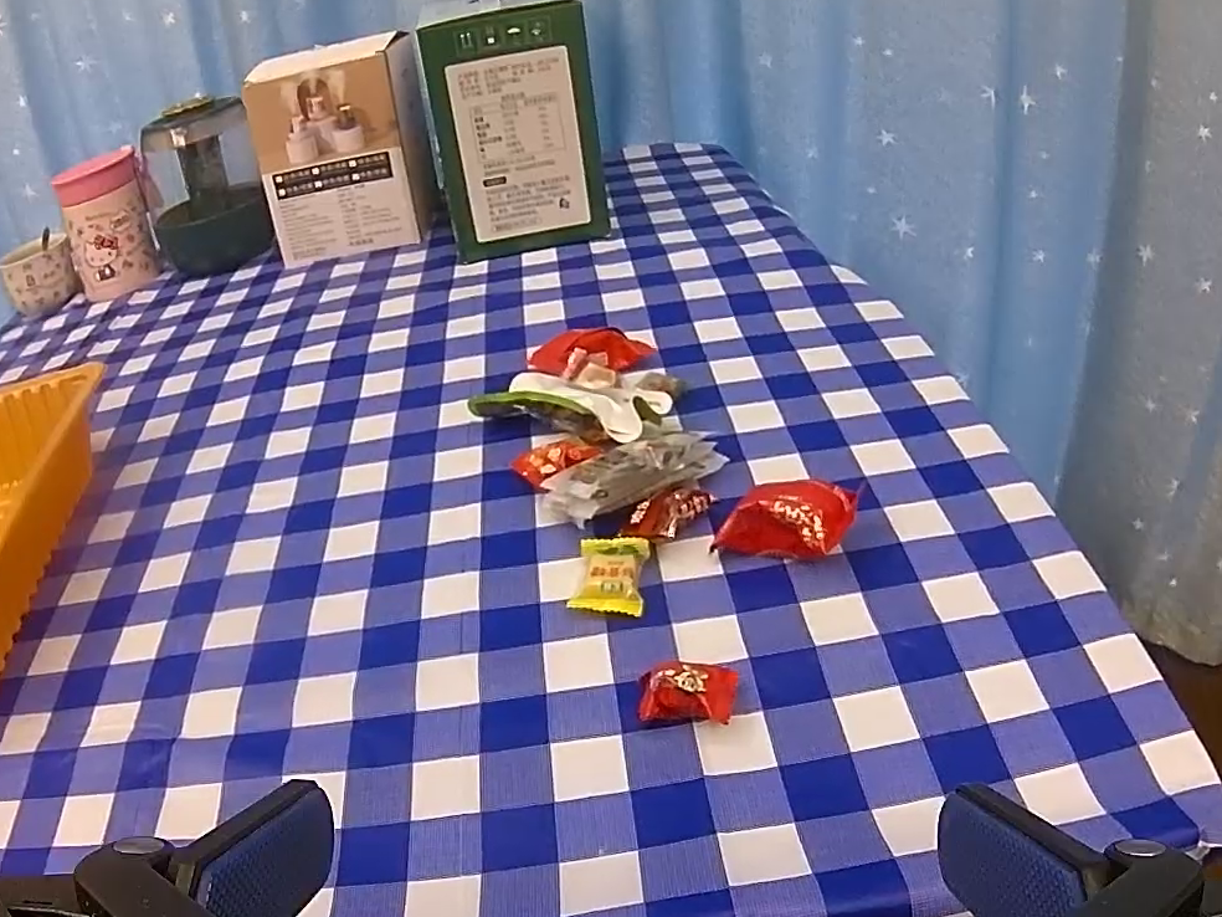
If the gripper ignored the item closer to the image's top edge, which of the larger red packet at (785, 517) or the small red candy at (686, 691) would it pick?
Answer: the small red candy
If the gripper ignored the item closer to the image's bottom edge, which of the larger red packet at (785, 517) or the small red candy at (686, 691) would it pick?
Answer: the larger red packet
